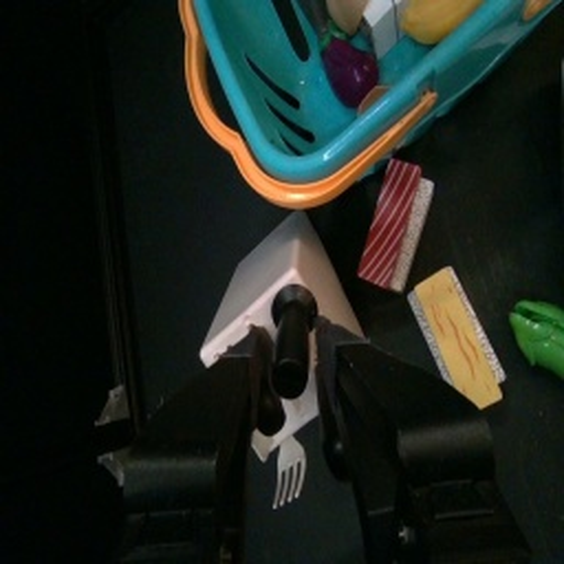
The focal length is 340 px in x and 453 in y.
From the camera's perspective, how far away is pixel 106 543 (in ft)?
1.070

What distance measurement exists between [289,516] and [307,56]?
32.4 cm

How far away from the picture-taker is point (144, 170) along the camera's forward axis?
41.3 centimetres

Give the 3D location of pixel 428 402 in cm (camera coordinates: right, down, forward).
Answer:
(3.6, 2.1, 8.0)

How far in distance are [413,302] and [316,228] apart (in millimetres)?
102

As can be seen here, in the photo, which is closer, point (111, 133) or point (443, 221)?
point (443, 221)

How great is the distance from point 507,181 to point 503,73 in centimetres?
6.8

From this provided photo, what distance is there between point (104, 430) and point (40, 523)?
0.075 metres

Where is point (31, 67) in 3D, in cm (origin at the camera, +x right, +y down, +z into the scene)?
(-26.9, -17.9, 37.4)

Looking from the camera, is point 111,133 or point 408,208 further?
point 111,133

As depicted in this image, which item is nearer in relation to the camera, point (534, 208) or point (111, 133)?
point (534, 208)

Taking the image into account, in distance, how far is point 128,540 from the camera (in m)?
0.068

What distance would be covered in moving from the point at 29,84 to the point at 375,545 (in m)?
0.454

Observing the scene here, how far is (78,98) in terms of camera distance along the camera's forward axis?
425mm

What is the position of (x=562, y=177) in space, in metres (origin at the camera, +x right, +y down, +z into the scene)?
(0.211, -0.059, 0.250)

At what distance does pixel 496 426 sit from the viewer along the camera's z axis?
0.251 metres

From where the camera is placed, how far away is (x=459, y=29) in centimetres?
16.5

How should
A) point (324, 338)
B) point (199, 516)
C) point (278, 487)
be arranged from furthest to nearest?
point (278, 487) > point (324, 338) > point (199, 516)

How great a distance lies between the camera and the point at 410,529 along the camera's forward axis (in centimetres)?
7.0

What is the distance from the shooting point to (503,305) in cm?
25.7

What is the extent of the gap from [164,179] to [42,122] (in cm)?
13.3

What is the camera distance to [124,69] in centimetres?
44.5

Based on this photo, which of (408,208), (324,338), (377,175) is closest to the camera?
(324,338)
